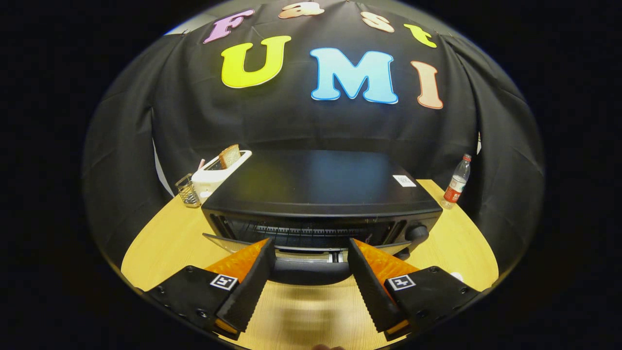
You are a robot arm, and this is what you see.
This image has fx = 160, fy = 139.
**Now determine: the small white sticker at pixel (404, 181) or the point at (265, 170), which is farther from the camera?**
The point at (265, 170) is more distant.

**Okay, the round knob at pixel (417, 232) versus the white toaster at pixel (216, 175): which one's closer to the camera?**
The round knob, it seems.

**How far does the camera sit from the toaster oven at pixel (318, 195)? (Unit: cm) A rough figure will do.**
I'd say 20 cm.

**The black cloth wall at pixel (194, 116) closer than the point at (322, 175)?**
no

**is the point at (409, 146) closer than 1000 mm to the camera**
yes

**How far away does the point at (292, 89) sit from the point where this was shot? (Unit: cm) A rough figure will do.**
It's about 49 cm away.

